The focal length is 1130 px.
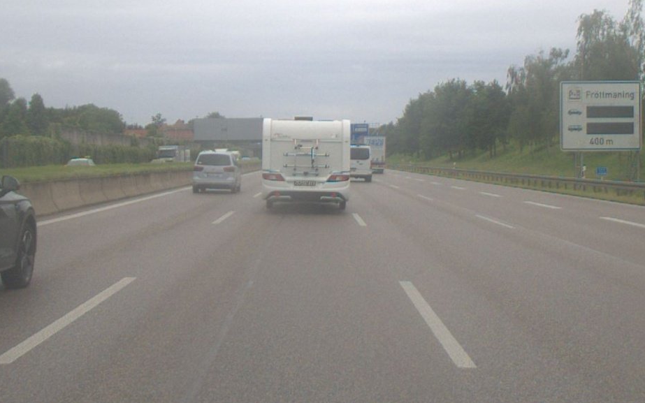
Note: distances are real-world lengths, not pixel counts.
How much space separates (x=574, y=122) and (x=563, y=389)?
5515cm

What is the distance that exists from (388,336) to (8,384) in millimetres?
3408

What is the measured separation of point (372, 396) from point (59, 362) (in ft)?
8.19

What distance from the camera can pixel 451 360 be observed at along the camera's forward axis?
873 cm

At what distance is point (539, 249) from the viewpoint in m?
19.5

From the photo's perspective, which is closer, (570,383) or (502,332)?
(570,383)

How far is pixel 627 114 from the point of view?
201ft

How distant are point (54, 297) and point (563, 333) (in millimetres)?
5481

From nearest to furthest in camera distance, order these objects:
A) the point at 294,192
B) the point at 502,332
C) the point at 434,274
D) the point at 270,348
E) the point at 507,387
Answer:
the point at 507,387
the point at 270,348
the point at 502,332
the point at 434,274
the point at 294,192

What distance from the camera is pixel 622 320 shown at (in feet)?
36.5

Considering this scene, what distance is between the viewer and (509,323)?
425 inches

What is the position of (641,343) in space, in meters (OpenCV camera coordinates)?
(2.72, 1.16, 9.66)

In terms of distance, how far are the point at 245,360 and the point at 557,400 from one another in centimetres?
250

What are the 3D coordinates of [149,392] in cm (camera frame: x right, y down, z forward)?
(-113, 118, 744)

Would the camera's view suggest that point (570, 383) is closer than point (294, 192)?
Yes

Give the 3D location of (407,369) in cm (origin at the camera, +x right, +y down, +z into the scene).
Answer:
(63, 117, 830)

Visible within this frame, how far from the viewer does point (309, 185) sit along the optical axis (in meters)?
30.1

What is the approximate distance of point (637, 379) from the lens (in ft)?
26.6

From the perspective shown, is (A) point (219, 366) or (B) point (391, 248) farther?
(B) point (391, 248)

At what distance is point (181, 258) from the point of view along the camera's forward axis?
17.1m

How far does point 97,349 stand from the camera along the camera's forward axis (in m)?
9.06

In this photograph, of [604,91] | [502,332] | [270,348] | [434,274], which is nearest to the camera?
[270,348]

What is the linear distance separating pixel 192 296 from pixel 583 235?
13092 mm
